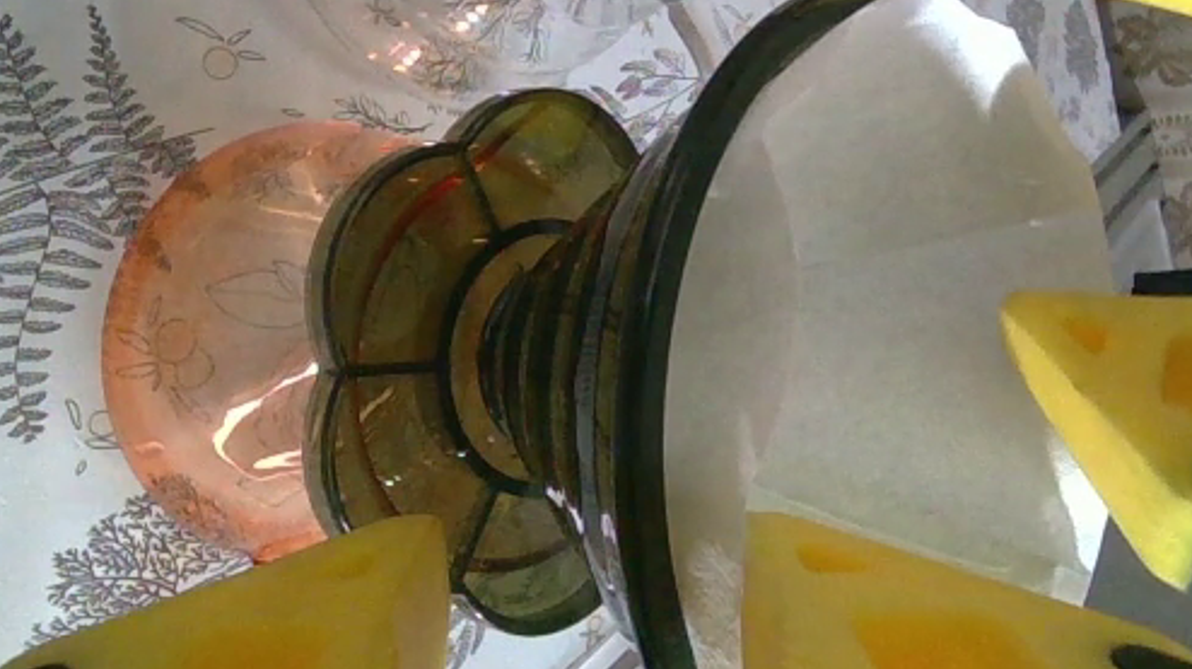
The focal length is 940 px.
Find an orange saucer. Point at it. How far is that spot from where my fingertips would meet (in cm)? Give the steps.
Where the fingertips would meet: at (588, 556), depth ≈ 9.4 cm
Orange saucer: at (201, 356), depth ≈ 22.1 cm
Forward = object depth − fingertip depth = 22.1 − 9.4 = 12.7 cm
Right of the fingertips ≈ -8.9 cm
Down from the fingertips ≈ 0.0 cm
Straight-line distance = √(forward² + right² + down²) = √(12.7² + (-8.9)² + 0.0²) = 15.5 cm
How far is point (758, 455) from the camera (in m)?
0.097
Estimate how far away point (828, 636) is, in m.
0.066
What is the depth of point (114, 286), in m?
0.209
